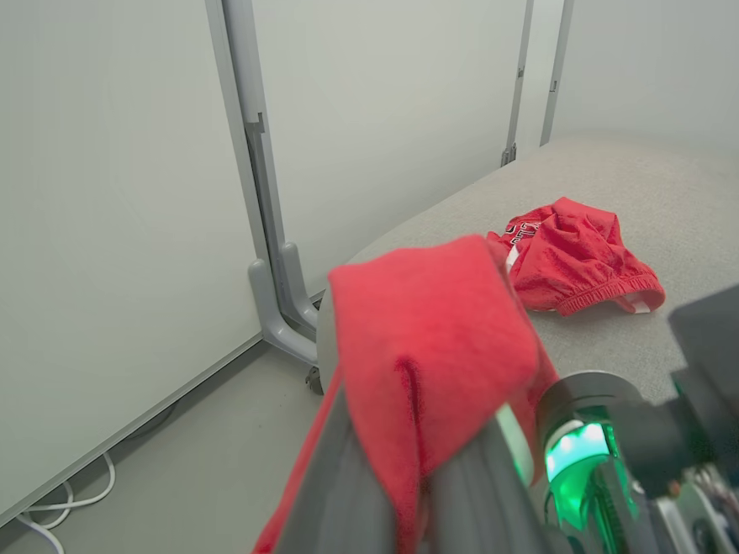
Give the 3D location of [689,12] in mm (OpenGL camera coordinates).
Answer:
(863, 720, -955)

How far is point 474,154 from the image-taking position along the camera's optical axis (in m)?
1.326

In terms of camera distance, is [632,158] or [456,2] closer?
[632,158]

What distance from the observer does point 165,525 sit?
2.147 ft

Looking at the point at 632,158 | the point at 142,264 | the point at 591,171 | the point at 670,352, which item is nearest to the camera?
the point at 670,352

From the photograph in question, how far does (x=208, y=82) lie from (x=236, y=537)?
0.676 meters

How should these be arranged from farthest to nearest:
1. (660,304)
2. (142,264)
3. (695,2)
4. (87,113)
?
1. (695,2)
2. (142,264)
3. (87,113)
4. (660,304)

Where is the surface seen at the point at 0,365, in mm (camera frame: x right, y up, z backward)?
(-456, -109, -549)

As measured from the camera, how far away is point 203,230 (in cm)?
70.7

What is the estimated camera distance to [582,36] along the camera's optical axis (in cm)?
116.0

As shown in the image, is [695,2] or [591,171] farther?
[695,2]

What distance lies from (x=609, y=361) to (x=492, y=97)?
1129 millimetres

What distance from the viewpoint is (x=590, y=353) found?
399mm

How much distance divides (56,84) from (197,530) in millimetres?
628

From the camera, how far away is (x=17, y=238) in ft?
1.705

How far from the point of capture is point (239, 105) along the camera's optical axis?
68.5 centimetres

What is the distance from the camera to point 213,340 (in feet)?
2.628

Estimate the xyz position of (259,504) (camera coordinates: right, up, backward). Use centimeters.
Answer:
(-16.9, -35.5, -67.1)

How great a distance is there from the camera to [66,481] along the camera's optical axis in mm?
720

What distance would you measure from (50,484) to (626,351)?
2.650ft

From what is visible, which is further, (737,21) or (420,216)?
(737,21)

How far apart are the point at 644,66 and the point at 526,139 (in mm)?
434

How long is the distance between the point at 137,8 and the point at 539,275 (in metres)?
0.591
